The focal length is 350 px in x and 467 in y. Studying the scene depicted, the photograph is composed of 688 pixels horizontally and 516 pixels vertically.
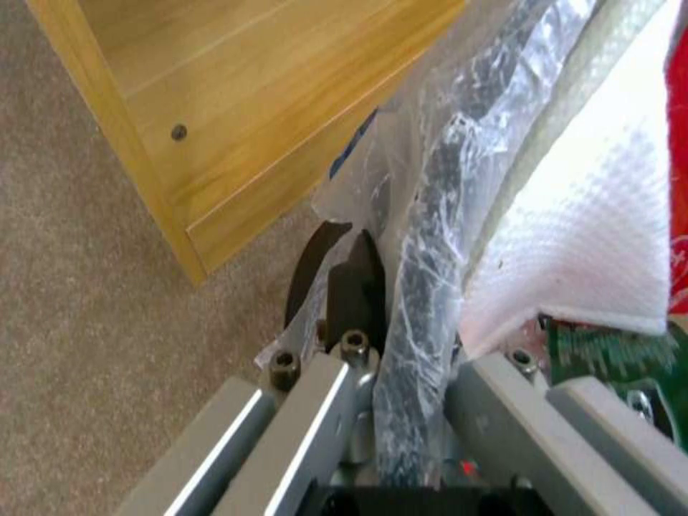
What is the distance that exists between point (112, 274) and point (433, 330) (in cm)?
38.3

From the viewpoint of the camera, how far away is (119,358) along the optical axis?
34.6 cm

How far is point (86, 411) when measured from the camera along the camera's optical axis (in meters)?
0.330

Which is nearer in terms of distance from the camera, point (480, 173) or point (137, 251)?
point (480, 173)

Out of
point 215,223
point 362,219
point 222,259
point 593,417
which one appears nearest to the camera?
point 593,417

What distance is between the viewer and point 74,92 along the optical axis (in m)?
0.417

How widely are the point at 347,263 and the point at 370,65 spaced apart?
0.983 ft

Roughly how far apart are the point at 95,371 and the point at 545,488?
1.295 ft

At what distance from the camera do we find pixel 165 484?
0.063 metres

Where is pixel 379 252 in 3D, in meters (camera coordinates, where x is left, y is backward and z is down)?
(-0.013, -0.126, -0.002)

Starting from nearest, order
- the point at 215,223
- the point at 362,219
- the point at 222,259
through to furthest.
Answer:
the point at 362,219
the point at 215,223
the point at 222,259

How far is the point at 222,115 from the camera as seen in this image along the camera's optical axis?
32.9 cm

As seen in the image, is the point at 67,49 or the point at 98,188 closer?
the point at 67,49

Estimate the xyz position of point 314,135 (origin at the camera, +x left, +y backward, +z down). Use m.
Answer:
(0.028, -0.344, -0.092)

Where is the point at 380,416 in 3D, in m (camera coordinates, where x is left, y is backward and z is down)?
(-0.010, -0.092, 0.031)

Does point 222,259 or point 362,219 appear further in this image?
point 222,259

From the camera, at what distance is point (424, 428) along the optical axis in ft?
0.303

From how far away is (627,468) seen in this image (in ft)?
0.227

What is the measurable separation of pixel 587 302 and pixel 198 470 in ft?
0.483

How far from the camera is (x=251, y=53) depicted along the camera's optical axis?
354 mm

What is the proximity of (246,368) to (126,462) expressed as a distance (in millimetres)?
124

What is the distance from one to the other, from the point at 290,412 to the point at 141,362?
13.23 inches

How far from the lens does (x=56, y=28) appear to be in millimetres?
150
